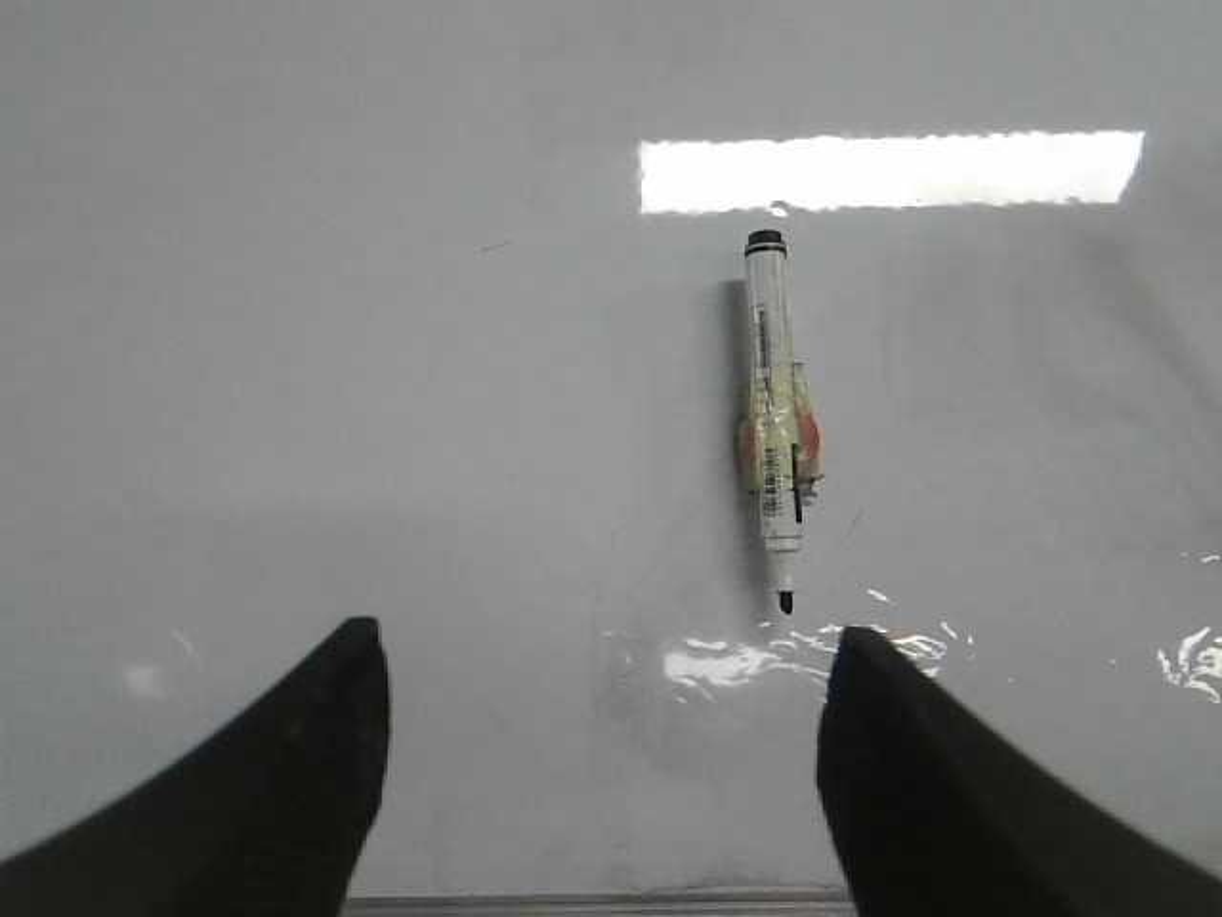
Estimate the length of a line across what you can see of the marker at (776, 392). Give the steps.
Actual size ≈ 13.6 cm
Edge pixels: (769, 229), (787, 611)
Size in the image = √((787 - 769)² + (611 - 229)²) = 382 px
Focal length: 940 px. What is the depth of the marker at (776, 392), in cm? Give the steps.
Depth = focal length · actual size / size in the image = 940 · 13.6 / 382 = 33.5 cm
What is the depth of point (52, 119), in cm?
36.4
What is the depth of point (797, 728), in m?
0.336
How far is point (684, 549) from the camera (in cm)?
34.6
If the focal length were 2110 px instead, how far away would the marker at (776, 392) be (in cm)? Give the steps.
Depth = focal length · actual size / size in the image = 2110 · 13.6 / 382 = 75.1 cm
